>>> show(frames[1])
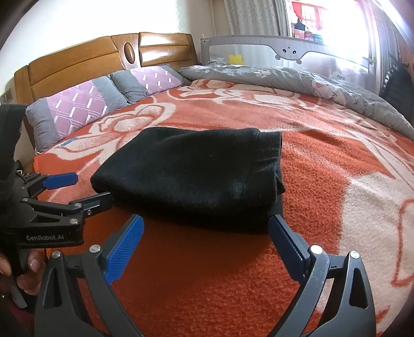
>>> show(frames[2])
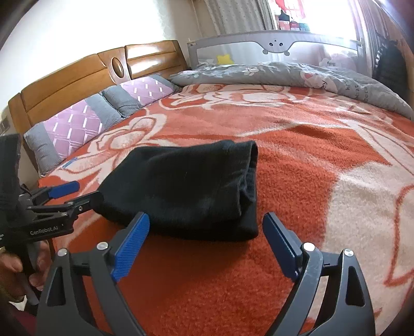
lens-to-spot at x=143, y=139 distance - 50 cm
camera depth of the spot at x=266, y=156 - 29 cm
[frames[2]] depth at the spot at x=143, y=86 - 103 cm
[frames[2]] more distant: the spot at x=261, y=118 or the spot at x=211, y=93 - the spot at x=211, y=93
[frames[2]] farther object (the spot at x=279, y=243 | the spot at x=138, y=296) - the spot at x=138, y=296
